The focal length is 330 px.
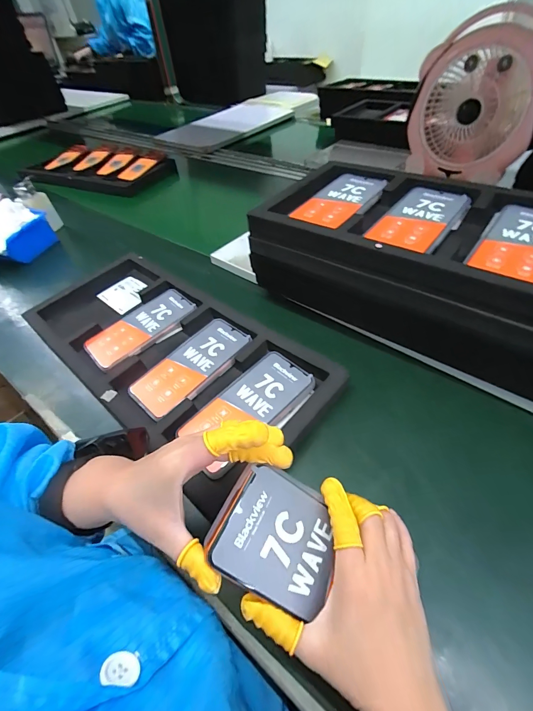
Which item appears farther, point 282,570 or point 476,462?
point 476,462

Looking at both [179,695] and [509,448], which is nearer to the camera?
[179,695]

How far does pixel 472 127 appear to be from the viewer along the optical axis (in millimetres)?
636

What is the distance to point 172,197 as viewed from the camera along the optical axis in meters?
0.990

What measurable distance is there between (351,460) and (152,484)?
0.205m

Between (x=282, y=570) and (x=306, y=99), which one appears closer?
(x=282, y=570)

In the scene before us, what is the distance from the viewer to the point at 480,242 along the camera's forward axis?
0.359 metres

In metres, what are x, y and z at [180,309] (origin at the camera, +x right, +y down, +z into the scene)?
(-0.135, -0.072, 0.511)

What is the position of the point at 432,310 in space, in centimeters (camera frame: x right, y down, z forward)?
(18.0, -4.9, 35.3)

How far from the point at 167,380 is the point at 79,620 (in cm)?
27.1

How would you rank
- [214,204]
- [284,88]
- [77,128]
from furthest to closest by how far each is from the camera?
1. [284,88]
2. [77,128]
3. [214,204]

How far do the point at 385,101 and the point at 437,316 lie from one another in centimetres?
101.7

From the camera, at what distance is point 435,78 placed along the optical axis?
2.146 feet

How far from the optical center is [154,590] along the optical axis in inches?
9.11

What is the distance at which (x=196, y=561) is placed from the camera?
21.6 centimetres

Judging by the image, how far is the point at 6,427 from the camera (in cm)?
28.6

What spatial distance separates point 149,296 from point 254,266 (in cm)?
18.5

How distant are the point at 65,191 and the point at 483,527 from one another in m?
1.235

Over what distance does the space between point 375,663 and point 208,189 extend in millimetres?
1080

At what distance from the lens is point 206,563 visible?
21.6 cm

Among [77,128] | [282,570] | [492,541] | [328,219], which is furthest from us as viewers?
[77,128]

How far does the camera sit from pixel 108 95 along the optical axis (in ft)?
5.858

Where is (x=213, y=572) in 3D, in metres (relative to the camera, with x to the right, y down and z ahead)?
(-0.035, 0.143, 0.215)
